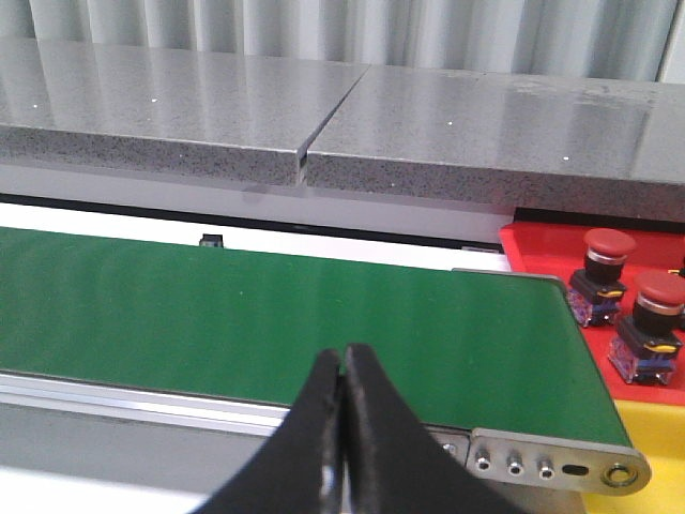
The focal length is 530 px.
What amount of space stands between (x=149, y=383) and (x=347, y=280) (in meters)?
0.146

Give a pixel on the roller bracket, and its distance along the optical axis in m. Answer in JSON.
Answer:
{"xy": [557, 462], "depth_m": 0.244}

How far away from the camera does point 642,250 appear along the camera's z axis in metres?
0.527

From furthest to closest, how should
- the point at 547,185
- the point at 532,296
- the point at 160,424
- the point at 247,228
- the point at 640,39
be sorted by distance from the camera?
the point at 640,39, the point at 247,228, the point at 547,185, the point at 532,296, the point at 160,424

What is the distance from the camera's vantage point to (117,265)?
368 millimetres

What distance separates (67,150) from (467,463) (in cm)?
51.3

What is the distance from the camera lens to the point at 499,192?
1.693 feet

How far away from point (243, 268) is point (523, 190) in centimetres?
29.2

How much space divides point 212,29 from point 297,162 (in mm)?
715

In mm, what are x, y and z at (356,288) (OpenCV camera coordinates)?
(12, 29, 353)

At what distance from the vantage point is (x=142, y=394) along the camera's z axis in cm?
26.3

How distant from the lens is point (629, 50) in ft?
3.289

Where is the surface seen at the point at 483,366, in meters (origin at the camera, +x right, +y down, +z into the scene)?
(0.079, 0.067, 0.289)

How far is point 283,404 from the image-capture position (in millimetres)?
259

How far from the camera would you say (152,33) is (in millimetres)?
1120

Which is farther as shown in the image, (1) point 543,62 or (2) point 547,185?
(1) point 543,62

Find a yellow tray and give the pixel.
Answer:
(658, 462)

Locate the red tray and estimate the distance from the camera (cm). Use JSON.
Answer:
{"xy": [535, 241], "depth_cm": 53.9}

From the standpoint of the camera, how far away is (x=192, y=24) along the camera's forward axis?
111.5 centimetres

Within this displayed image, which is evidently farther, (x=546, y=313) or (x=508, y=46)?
(x=508, y=46)
